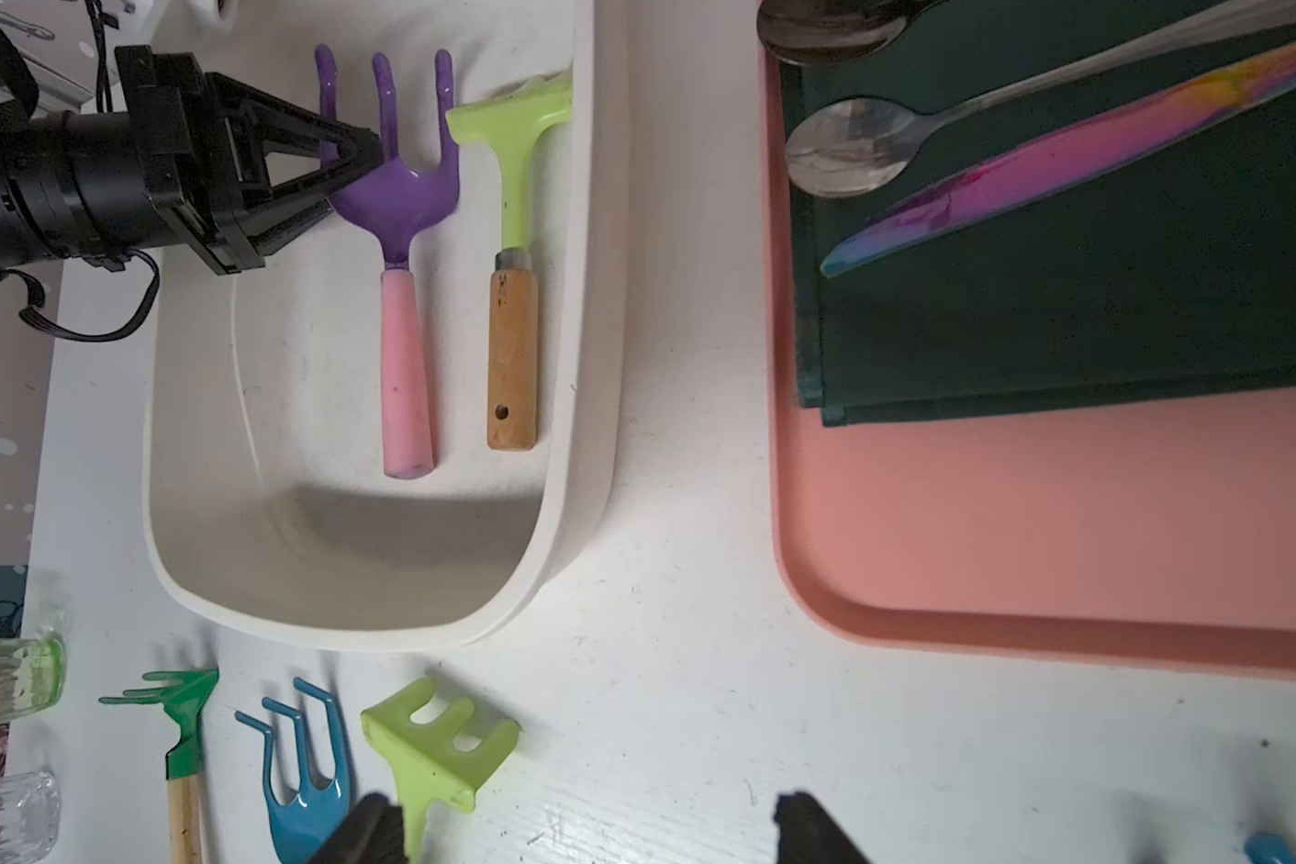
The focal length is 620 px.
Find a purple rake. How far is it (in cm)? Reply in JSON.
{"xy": [405, 354], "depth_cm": 32.9}
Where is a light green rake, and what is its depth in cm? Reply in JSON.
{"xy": [513, 213], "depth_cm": 30.1}
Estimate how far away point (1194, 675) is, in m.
0.182
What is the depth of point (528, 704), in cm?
29.8
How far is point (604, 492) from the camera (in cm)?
26.1
